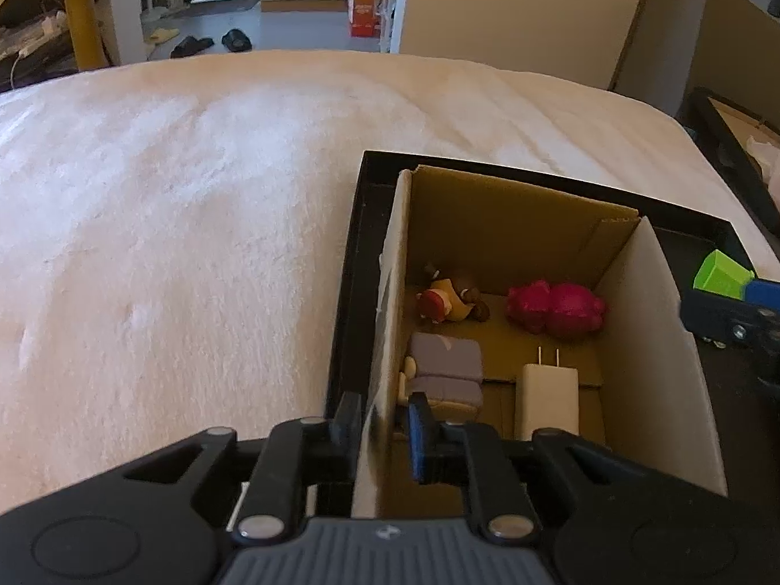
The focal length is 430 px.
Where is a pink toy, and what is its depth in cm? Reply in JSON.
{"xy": [567, 310], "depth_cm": 25.3}
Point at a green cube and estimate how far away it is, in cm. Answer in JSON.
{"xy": [720, 274], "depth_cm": 29.7}
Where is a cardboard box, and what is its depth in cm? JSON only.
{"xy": [643, 398], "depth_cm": 20.6}
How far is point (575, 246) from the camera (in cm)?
25.3
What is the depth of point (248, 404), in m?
0.24
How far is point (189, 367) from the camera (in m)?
0.25
